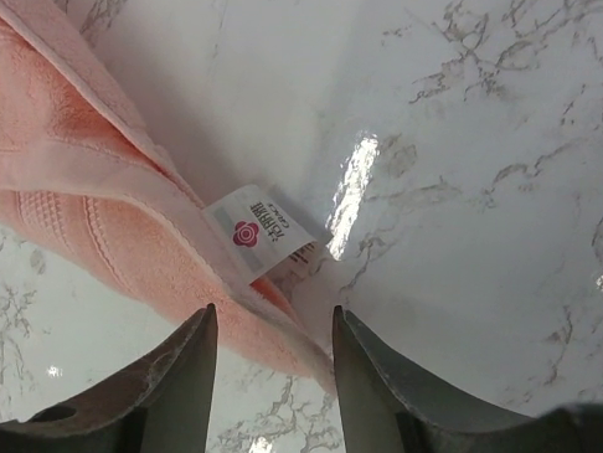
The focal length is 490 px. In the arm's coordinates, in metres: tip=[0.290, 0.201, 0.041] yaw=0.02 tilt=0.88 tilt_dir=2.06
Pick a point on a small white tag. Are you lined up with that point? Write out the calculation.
Small white tag: at (261, 236)
Spot straight below the gripper: (284, 318)
Error right in the picture ≈ -0.010 m
Error up in the picture ≈ 0.026 m
Picture right, in the arm's axes = (cos(yaw), sin(yaw)) = (cos(0.02), sin(0.02)) = (1.000, 0.020)
Picture up, in the arm's axes = (-sin(yaw), cos(yaw)) = (-0.020, 1.000)
Move = error right * picture right + error up * picture up = -0.010 * (1.000, 0.020) + 0.026 * (-0.020, 1.000) = (-0.011, 0.026) m
New position = tip + move = (0.290, 0.201) + (-0.011, 0.026) = (0.279, 0.227) m
Length of the move = sqrt((-0.011)^2 + 0.026^2) = 0.028 m
Lined up (within 0.02 m)? 0.028 >= 0.02, so no
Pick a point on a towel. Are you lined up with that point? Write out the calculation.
Towel: at (6, 114)
Spot straight below the gripper: (284, 318)
Error right in the picture ≈ -0.145 m
Error up in the picture ≈ 0.078 m
Picture right, in the arm's axes = (cos(yaw), sin(yaw)) = (cos(0.02), sin(0.02)) = (1.000, 0.020)
Picture up, in the arm's axes = (-sin(yaw), cos(yaw)) = (-0.020, 1.000)
Move = error right * picture right + error up * picture up = -0.145 * (1.000, 0.020) + 0.078 * (-0.020, 1.000) = (-0.147, 0.075) m
New position = tip + move = (0.290, 0.201) + (-0.147, 0.075) = (0.143, 0.276) m
Length of the move = sqrt((-0.147)^2 + 0.075^2) = 0.165 m
Lined up (within 0.02 m)? 0.165 >= 0.02, so no
